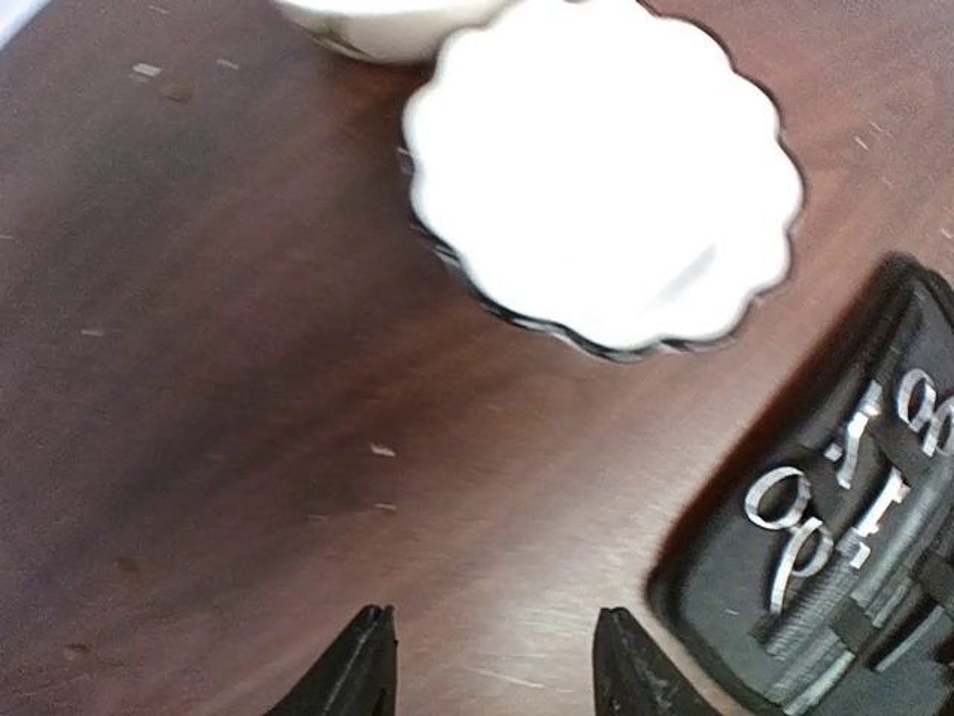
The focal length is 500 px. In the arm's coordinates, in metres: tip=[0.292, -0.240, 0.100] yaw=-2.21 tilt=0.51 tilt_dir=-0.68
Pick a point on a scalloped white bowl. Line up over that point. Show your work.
Scalloped white bowl: pixel (604, 179)
Going straight down, the gripper lands at: (488, 533)
Error right in the image ≈ 0.035 m
Error up in the image ≈ 0.118 m
Image right, in the arm's axes = (cos(yaw), sin(yaw)) = (cos(-2.21), sin(-2.21)) = (-0.597, -0.803)
Image up, in the arm's axes = (-sin(yaw), cos(yaw)) = (0.803, -0.597)
Move = error right · image right + error up · image up = 0.035 · (-0.597, -0.803) + 0.118 · (0.803, -0.597) = (0.074, -0.099) m
New position = tip + move = (0.292, -0.240) + (0.074, -0.099) = (0.366, -0.339) m
Length of the move = √(0.074² + (-0.099)²) = 0.124 m
Lined up before moving (within 0.02 m)? 0.124 ≥ 0.02, so no
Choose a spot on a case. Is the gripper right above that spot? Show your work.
Case: pixel (850, 595)
Going straight down, the gripper lands at: (488, 533)
Error right in the image ≈ 0.170 m
Error up in the image ≈ -0.042 m
Image right, in the arm's axes = (cos(yaw), sin(yaw)) = (cos(-2.21), sin(-2.21)) = (-0.597, -0.803)
Image up, in the arm's axes = (-sin(yaw), cos(yaw)) = (0.803, -0.597)
Move = error right · image right + error up · image up = 0.170 · (-0.597, -0.803) + (-0.042) · (0.803, -0.597) = (-0.135, -0.111) m
New position = tip + move = (0.292, -0.240) + (-0.135, -0.111) = (0.157, -0.351) m
Length of the move = √((-0.135)² + (-0.111)²) = 0.175 m
Lined up (within 0.02 m)? 0.175 ≥ 0.02, so no
